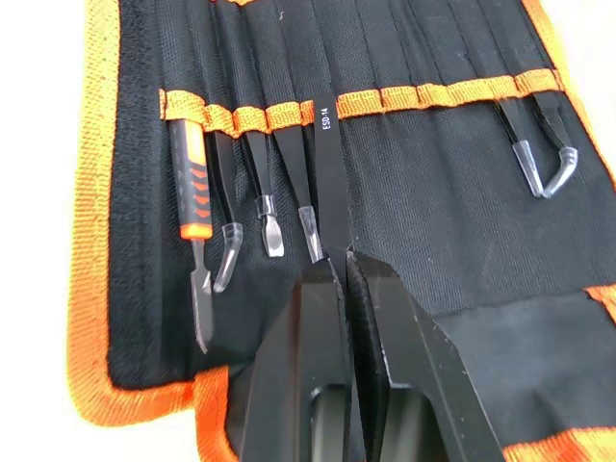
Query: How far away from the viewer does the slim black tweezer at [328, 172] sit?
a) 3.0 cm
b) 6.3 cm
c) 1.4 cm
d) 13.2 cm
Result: d) 13.2 cm
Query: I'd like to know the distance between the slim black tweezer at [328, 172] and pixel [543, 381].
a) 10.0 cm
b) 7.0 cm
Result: a) 10.0 cm
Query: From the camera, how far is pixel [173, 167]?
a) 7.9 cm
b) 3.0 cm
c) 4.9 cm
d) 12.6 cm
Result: d) 12.6 cm
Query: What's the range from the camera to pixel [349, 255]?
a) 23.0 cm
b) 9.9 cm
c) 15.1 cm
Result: b) 9.9 cm
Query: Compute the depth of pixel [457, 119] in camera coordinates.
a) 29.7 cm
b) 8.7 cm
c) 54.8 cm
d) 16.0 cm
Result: d) 16.0 cm
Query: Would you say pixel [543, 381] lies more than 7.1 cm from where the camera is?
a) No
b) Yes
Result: b) Yes
